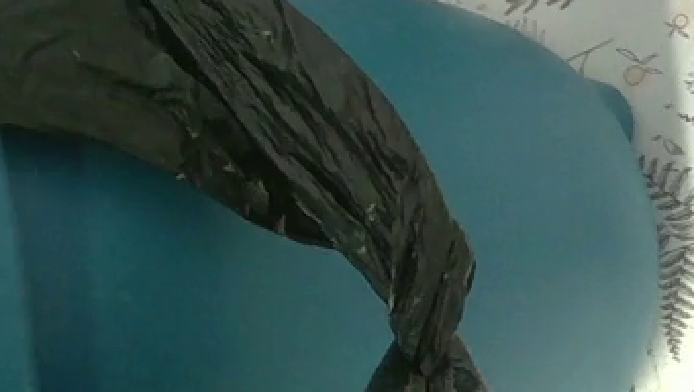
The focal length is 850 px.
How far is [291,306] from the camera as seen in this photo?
16.2cm

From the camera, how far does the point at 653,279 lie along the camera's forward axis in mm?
313

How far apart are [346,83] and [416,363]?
50 millimetres

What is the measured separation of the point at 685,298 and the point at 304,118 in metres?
0.233

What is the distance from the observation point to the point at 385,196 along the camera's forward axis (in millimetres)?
140

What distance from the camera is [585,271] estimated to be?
0.260 metres

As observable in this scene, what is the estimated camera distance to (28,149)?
13.4 cm

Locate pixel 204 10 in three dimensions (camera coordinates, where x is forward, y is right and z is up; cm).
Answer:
(14.9, -2.4, 3.1)

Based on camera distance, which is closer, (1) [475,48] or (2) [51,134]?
(2) [51,134]

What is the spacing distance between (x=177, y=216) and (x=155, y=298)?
0.014 metres

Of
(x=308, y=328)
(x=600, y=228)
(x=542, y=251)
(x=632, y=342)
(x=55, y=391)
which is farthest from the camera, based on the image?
(x=632, y=342)

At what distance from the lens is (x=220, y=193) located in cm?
14.3

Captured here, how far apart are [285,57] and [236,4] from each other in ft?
0.041

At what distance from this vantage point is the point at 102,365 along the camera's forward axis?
137 mm

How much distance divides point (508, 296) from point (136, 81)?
12.5cm

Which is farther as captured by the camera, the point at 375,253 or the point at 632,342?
the point at 632,342

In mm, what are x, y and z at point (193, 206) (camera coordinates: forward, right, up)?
(150, -26, -2)

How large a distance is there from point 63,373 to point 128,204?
0.028m

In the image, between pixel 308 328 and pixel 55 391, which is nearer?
pixel 55 391

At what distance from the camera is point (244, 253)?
0.510 ft

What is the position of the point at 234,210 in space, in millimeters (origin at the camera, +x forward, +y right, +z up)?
(143, -18, -3)

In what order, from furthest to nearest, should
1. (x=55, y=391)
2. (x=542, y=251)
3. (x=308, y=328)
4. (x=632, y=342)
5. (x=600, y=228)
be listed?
1. (x=632, y=342)
2. (x=600, y=228)
3. (x=542, y=251)
4. (x=308, y=328)
5. (x=55, y=391)

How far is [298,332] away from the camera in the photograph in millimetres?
163
